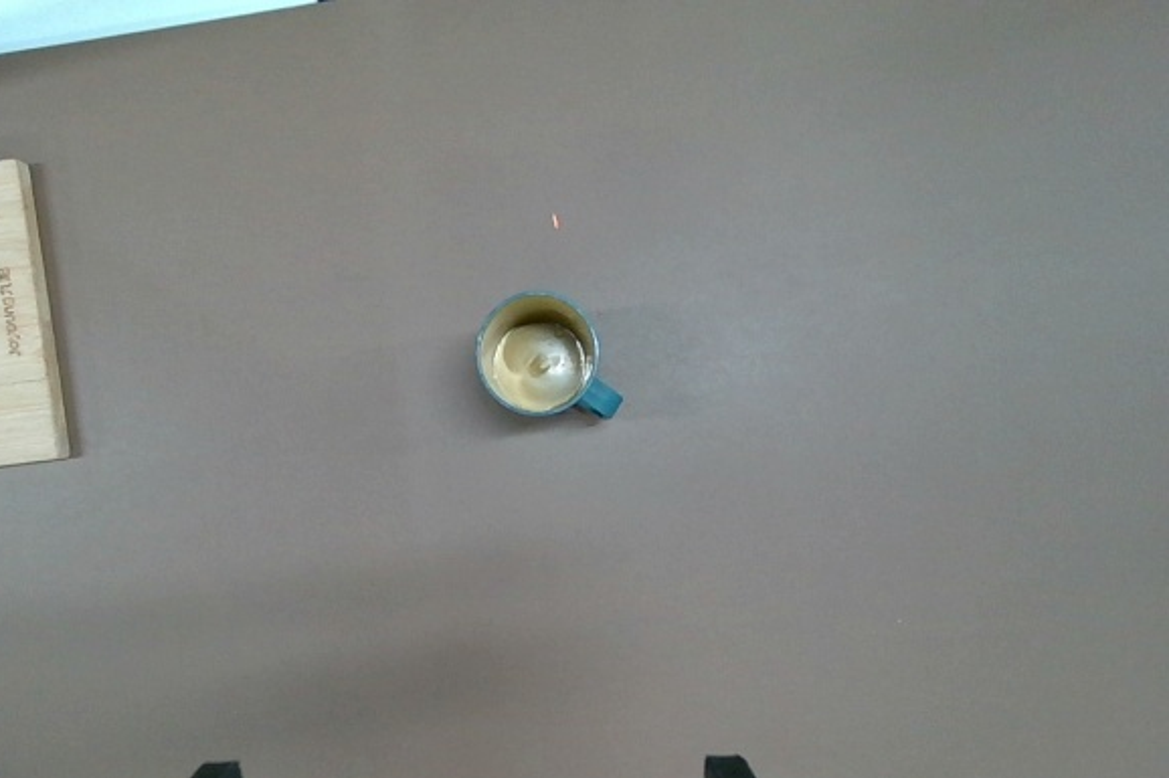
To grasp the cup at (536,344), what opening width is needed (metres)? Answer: 0.090 m
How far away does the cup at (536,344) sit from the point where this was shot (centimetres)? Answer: 61.3 cm.
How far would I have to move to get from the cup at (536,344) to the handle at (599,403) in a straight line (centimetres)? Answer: Approximately 7.0 cm.
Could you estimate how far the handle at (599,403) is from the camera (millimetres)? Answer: Somewhere near 594 mm.
